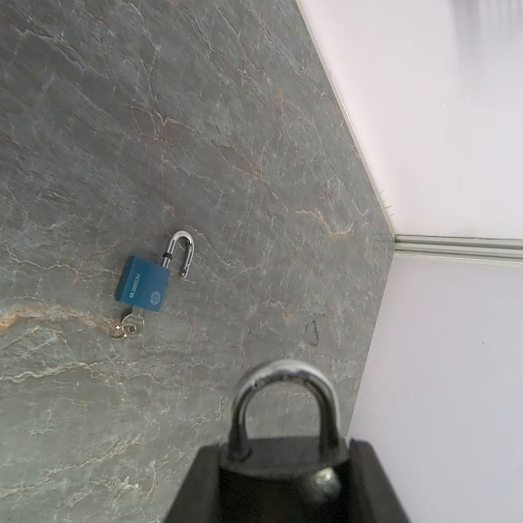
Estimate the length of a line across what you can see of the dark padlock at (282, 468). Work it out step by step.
Physical span ≈ 2.8 cm
Edges: (220, 468), (348, 468)
Span in the image = 348 − 220 = 128 px
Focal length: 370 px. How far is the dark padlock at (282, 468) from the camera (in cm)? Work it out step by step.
Depth = focal length × physical span / span in the image = 370 × 2.8 / 128 = 8.1 cm
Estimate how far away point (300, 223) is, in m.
0.495
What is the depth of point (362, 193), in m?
0.648
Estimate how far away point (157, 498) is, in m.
0.333
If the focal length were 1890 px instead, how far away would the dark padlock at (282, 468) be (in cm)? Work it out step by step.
Depth = focal length × physical span / span in the image = 1890 × 2.8 / 128 = 41.3 cm
